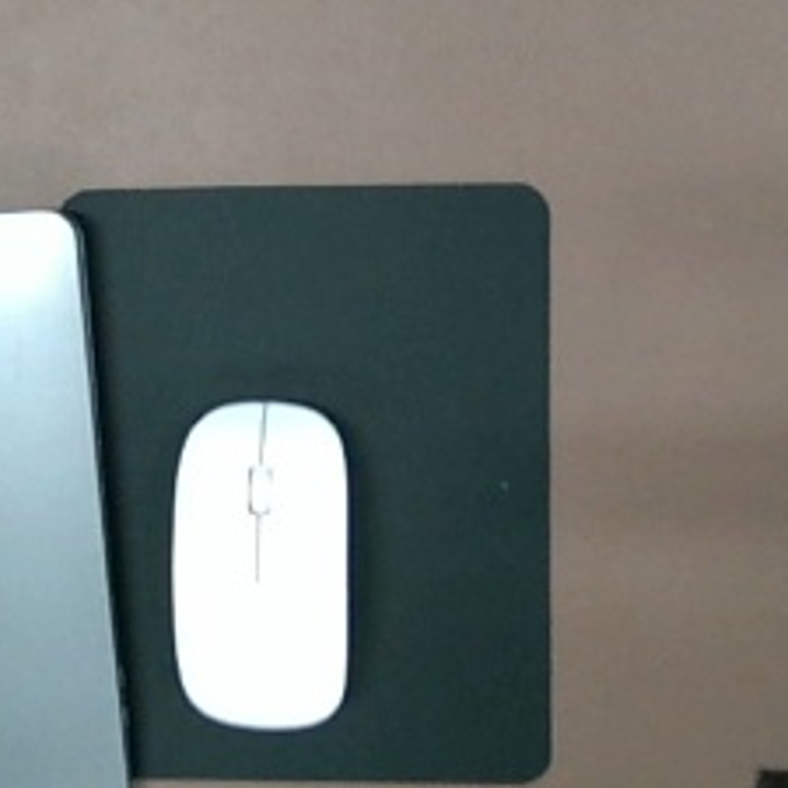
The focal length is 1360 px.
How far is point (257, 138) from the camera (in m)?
0.44
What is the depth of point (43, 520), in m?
0.46
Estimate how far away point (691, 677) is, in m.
0.46
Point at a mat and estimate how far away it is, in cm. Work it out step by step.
Pixel: (446, 488)
Endpoints: (309, 190), (309, 779)
Size in the image = 779 - 190 = 589 px
Actual size ≈ 20.4 cm
Distance = focal length · actual size / size in the image = 1360 · 20.4 / 589 = 47.1 cm
